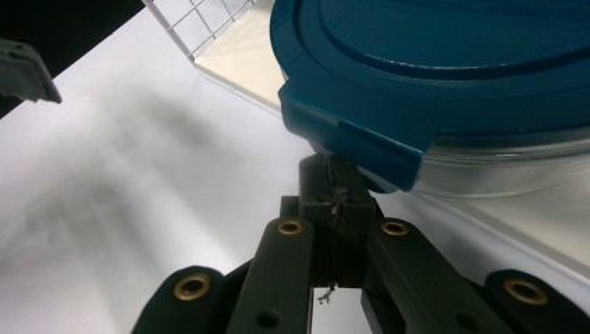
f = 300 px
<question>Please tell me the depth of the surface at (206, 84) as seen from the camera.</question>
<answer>26.2 centimetres</answer>
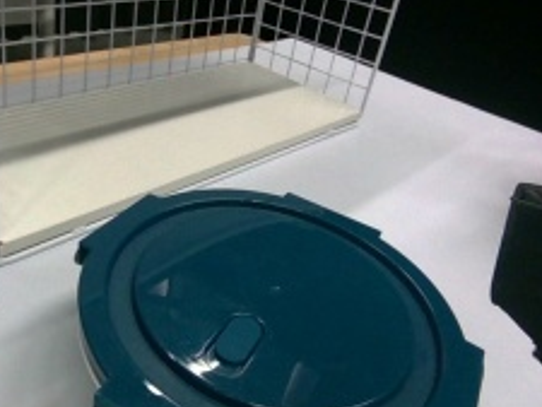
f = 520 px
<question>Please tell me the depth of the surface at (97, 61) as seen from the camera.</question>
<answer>52.6 centimetres</answer>
